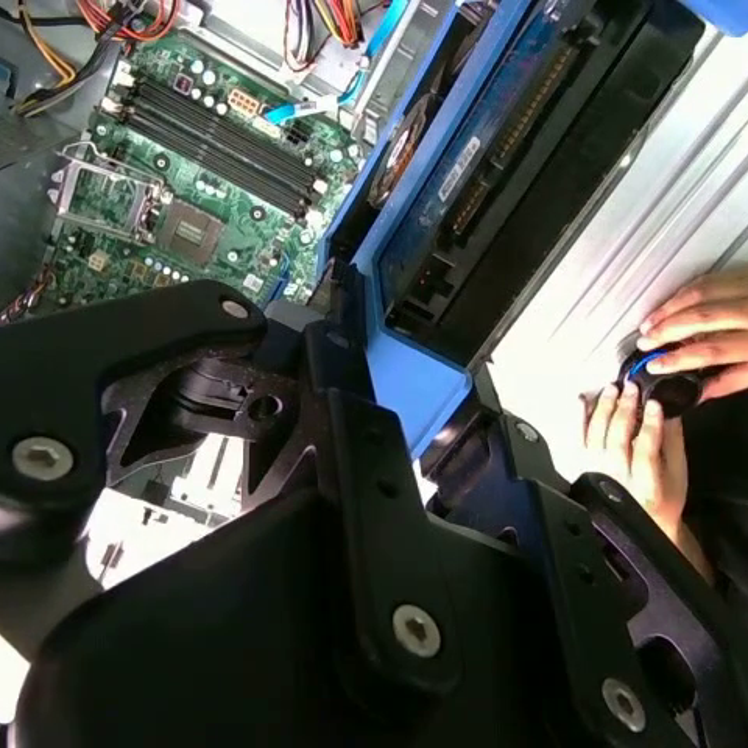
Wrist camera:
Input: The square chip at column 189, row 232 — how wide is it in reality?
Output: 4.1 cm.
Input: Depth to the square chip at column 189, row 232, please.
Output: 45.5 cm.
